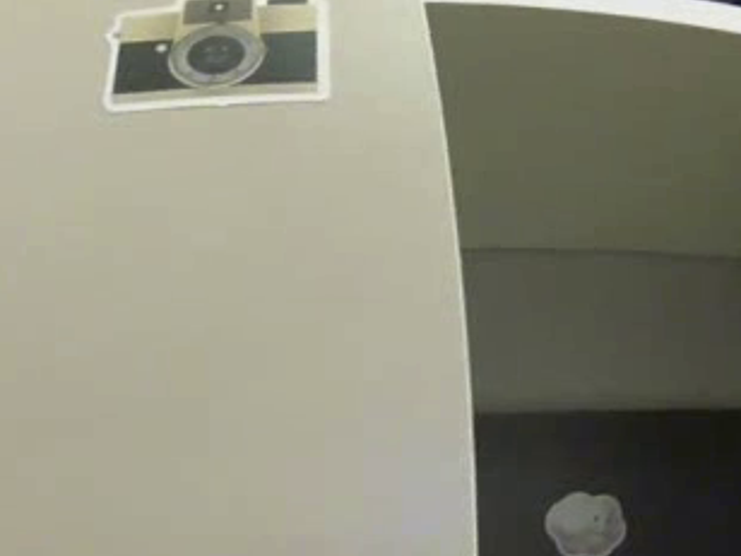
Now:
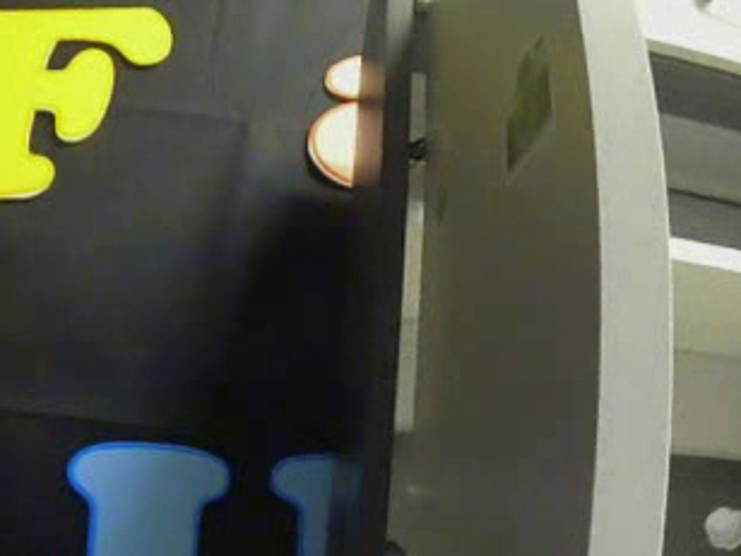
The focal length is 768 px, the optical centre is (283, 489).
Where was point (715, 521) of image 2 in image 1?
[564, 514]
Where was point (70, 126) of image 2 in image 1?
out of view
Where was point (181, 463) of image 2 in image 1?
out of view
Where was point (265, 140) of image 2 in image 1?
out of view
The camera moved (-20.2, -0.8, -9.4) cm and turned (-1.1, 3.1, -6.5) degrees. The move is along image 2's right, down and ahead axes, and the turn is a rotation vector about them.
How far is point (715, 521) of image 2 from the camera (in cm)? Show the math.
Match in image 1: (564, 514)
Lens distortion: too large to triangulate
Estimated depth: about 56.2 cm
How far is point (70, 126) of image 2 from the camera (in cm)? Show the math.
Match in image 1: out of view, so can't triangulate
Estimated depth: about 64.4 cm
